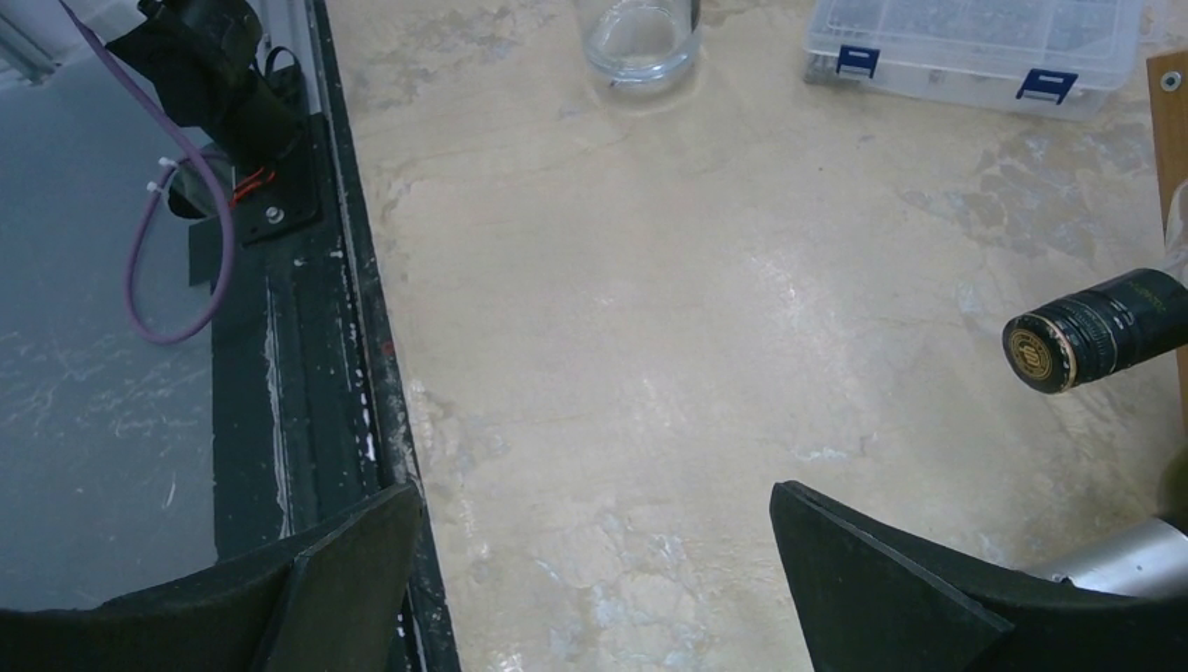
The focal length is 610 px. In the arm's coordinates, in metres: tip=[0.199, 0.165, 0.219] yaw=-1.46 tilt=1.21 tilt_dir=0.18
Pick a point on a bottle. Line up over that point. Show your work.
Bottle: at (1111, 325)
Spot straight below the gripper: (665, 579)
Error right in the picture ≈ 0.158 m
Error up in the picture ≈ 0.057 m
Picture right, in the arm's axes = (cos(yaw), sin(yaw)) = (cos(-1.46), sin(-1.46)) = (0.111, -0.994)
Picture up, in the arm's axes = (-sin(yaw), cos(yaw)) = (0.994, 0.111)
Move = error right · picture right + error up · picture up = 0.158 · (0.111, -0.994) + 0.057 · (0.994, 0.111) = (0.074, -0.151) m
New position = tip + move = (0.199, 0.165) + (0.074, -0.151) = (0.273, 0.014) m
Distance to move = √(0.074² + (-0.151)²) = 0.168 m
Lined up before moving (within 0.02 m)? 0.168 ≥ 0.02, so no
